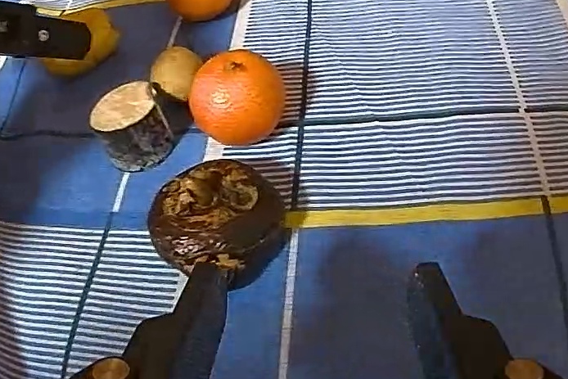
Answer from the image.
what depth is the dark shrivelled fruit at
Report lengths in inches. Tell me briefly.
Looks like 6.4 inches.

Ignore everything else; how wide is the dark shrivelled fruit? Report lengths in inches. Tell me briefly.
That'd be about 1.8 inches.

